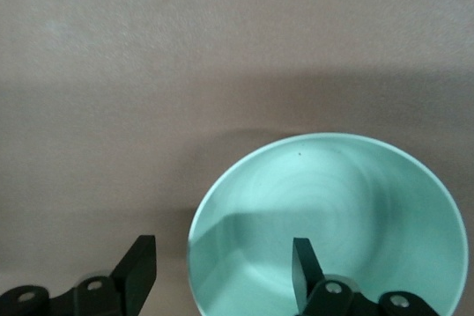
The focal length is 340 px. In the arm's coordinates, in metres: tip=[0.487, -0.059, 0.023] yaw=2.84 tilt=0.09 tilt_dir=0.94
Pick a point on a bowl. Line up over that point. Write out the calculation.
Bowl: pixel (339, 221)
Going straight down, the gripper lands at: (226, 248)
Offset right in the image ≈ 0.062 m
Offset up in the image ≈ 0.009 m
Image right, in the arm's axes = (cos(yaw), sin(yaw)) = (cos(2.84), sin(2.84)) = (-0.955, 0.297)
Image up, in the arm's axes = (-sin(yaw), cos(yaw)) = (-0.297, -0.955)
Move = offset right × image right + offset up × image up = 0.062 × (-0.955, 0.297) + 0.009 × (-0.297, -0.955) = (-0.062, 0.010) m
New position = tip + move = (0.487, -0.059) + (-0.062, 0.010) = (0.425, -0.049) m
Length of the move = √((-0.062)² + 0.010²) = 0.063 m
Lined up before the move (within 0.02 m)? 0.063 ≥ 0.02, so no
